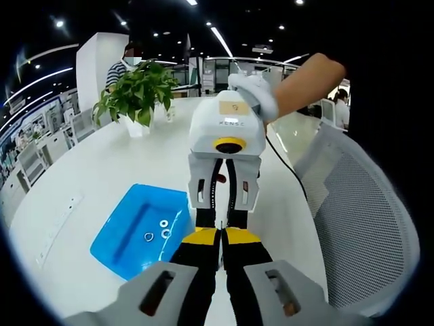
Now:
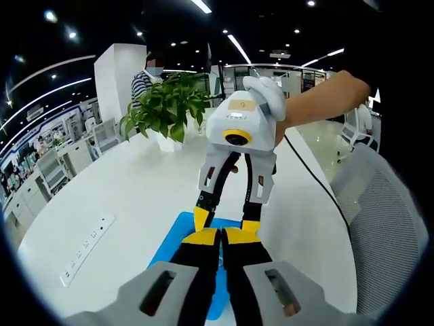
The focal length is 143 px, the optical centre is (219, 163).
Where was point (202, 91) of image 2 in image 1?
[170, 78]
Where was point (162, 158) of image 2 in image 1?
[131, 143]
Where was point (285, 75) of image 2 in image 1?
[266, 70]
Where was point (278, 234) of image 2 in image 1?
hidden
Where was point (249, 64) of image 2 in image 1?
[230, 57]
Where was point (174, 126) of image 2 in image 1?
[141, 111]
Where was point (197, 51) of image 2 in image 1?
[179, 42]
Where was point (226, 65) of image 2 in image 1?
[207, 57]
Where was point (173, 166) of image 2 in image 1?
[139, 149]
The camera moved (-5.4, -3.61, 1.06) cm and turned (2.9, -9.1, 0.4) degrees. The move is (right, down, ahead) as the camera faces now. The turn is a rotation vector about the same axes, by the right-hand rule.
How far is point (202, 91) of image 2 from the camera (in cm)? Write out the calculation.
Match in image 1: (170, 78)
Lens distortion: too large to triangulate
Depth by eye ≈ 55.1 cm
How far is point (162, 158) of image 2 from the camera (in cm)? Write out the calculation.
Match in image 1: (131, 143)
Lens distortion: too large to triangulate
Depth by eye ≈ 58.3 cm
